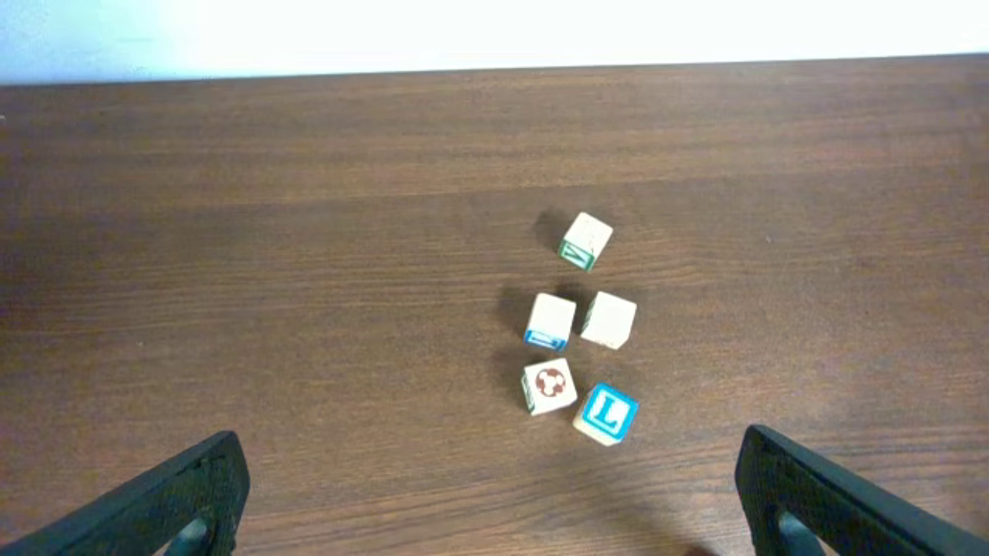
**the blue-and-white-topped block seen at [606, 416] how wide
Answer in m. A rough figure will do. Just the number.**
0.03

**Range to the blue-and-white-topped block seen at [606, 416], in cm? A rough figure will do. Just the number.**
34

